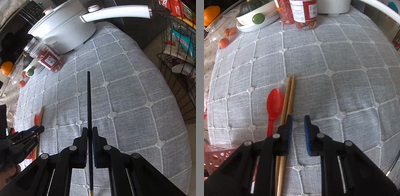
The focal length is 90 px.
For this image, is pixel column 154, row 96 less than 360 millimetres away from the camera?
Answer: Yes
Is the spoon located at column 36, row 119 nearer than 560 millimetres to the camera or not?
Answer: Yes
How much greater is the camera distance to pixel column 46, row 90 than to pixel column 139, row 62 (mm)?
Answer: 97 millimetres
How far into the scene is pixel column 70, row 70, counting from the camera (mm)?
Answer: 268 millimetres
Please determine how far apart the spoon located at column 36, row 119 and pixel column 46, row 90 are. Report lengths in mm.
Answer: 100 millimetres
